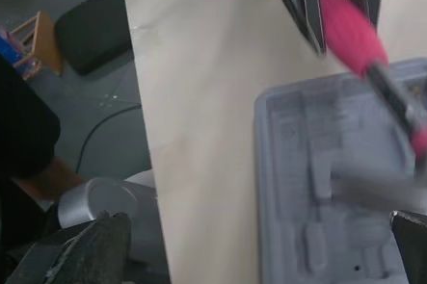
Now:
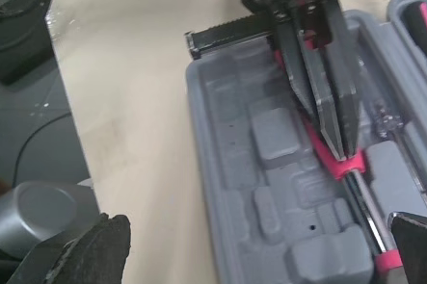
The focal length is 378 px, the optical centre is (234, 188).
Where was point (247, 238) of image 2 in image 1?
[294, 269]
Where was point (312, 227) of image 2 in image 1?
[357, 268]
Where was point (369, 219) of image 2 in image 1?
hidden
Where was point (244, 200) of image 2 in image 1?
[295, 232]
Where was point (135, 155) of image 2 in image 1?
[198, 173]
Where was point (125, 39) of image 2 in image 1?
[200, 60]
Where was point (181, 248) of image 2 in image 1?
[231, 267]
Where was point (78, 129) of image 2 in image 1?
[150, 141]
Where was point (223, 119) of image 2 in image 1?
[283, 151]
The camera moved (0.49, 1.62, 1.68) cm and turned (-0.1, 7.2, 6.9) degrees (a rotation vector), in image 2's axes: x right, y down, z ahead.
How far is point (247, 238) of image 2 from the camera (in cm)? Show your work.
Match in image 1: (294, 269)
Lens distortion: small
Corrected for the turn = (294, 269) rotated by (0.1, -7.2, -6.9) degrees = (255, 262)
Shift in y = 262 − 238 = 24 px
Pixels from centre = 262 − 188 = 74 px
Depth = (focal length × move down − pixels from centre × move ahead) ÷ shift = (378 × 1.62 − 74 × 1.68) ÷ 24 = (612.36 − 124.32) ÷ 24 = 488.04 ÷ 24 = 20.3 cm
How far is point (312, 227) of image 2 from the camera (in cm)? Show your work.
Match in image 1: (357, 268)
Lens distortion: small
Corrected for the turn = (357, 268) rotated by (0.1, -7.2, -6.9) degrees = (315, 253)
Shift in y = 253 − 227 = 26 px
Pixels from centre = 253 − 188 = 65 px
Depth = (focal length × move down − pixels from centre × move ahead) ÷ shift = (378 × 1.62 − 65 × 1.68) ÷ 26 = (612.36 − 109.2) ÷ 26 = 503.16 ÷ 26 = 19.4 cm
